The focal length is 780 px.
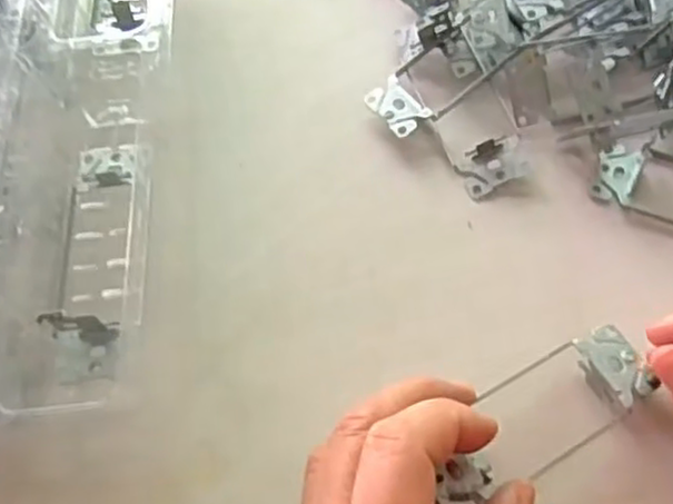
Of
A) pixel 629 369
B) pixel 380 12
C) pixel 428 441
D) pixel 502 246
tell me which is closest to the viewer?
pixel 428 441

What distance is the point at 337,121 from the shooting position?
1.282ft

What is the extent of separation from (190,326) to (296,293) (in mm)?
49

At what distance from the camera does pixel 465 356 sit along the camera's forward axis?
340 mm

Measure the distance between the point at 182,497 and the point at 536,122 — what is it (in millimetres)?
236

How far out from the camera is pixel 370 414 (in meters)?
0.28

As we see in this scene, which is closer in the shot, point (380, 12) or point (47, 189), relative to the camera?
point (47, 189)

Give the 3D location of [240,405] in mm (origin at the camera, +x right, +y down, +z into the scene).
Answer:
(-41, 65, 340)

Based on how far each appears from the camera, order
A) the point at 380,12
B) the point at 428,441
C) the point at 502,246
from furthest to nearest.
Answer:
the point at 380,12
the point at 502,246
the point at 428,441

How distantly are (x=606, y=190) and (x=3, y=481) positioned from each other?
0.29 metres

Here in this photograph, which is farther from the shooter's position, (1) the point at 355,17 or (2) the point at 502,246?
(1) the point at 355,17

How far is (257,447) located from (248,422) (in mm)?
11

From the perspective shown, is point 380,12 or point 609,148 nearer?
point 609,148

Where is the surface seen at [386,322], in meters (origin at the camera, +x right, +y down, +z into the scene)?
(0.022, 0.031, 0.351)

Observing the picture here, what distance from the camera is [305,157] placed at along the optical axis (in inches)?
15.10

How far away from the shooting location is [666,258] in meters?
0.35

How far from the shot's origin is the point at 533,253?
13.97 inches

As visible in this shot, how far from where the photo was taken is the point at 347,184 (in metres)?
0.38

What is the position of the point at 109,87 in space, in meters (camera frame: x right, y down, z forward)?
(-0.110, -0.080, 0.374)

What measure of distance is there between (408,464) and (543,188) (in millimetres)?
167

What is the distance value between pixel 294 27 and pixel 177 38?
0.06m

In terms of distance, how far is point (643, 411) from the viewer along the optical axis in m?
0.32

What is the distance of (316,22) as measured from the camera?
0.42 metres
